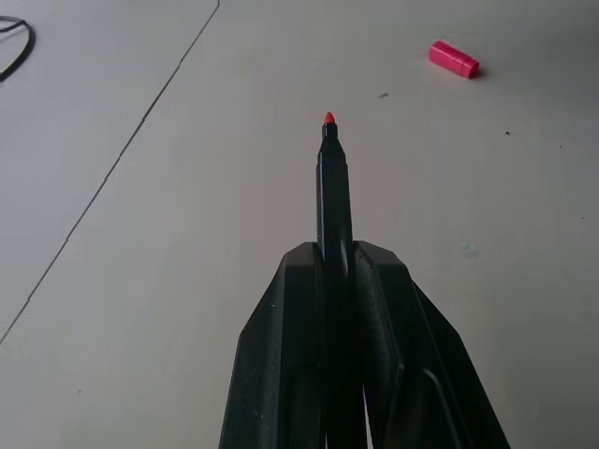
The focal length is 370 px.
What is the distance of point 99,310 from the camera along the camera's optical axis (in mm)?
171

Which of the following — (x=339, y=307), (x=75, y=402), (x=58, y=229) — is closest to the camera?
(x=339, y=307)

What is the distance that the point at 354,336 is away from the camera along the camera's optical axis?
78 mm

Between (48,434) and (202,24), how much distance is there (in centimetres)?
29.9

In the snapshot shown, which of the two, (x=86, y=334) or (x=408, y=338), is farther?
(x=86, y=334)

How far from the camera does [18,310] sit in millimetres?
178

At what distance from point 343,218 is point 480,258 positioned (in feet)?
0.304

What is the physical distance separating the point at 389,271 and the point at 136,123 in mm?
226

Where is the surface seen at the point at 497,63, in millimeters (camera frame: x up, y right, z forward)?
(101, 123, 226)

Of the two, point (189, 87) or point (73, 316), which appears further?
point (189, 87)

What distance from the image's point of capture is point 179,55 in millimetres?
284

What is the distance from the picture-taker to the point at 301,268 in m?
0.075

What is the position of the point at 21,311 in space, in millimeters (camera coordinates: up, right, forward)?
(-42, -135, 178)

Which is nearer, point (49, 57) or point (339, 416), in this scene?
point (339, 416)

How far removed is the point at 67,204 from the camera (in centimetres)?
21.1

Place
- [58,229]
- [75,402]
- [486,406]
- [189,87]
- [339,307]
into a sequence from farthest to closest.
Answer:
[189,87] → [58,229] → [75,402] → [339,307] → [486,406]

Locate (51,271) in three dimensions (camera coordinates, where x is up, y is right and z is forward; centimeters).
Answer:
(-2.4, -12.7, 18.7)

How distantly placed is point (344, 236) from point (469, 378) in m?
0.042

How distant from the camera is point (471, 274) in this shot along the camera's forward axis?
153 mm

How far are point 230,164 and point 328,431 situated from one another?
16.4cm

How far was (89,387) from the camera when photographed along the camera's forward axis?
152mm

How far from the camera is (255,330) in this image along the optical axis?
0.066 meters

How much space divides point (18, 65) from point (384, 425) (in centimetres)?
39.1
